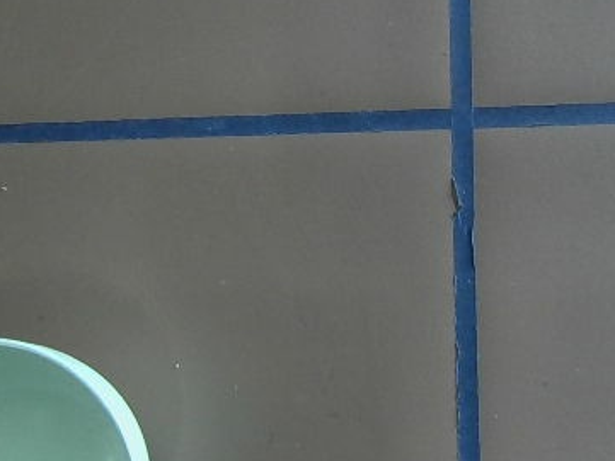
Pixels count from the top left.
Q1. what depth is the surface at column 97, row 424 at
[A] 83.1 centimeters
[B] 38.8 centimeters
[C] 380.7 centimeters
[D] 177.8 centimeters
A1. [B] 38.8 centimeters

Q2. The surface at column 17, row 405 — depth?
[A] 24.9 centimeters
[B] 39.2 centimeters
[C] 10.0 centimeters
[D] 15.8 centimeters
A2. [B] 39.2 centimeters

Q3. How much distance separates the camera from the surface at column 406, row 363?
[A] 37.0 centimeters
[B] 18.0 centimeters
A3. [A] 37.0 centimeters

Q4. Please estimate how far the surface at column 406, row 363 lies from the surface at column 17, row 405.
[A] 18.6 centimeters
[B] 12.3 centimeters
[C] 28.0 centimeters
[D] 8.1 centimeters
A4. [A] 18.6 centimeters

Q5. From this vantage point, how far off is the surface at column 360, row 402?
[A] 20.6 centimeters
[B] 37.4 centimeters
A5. [B] 37.4 centimeters

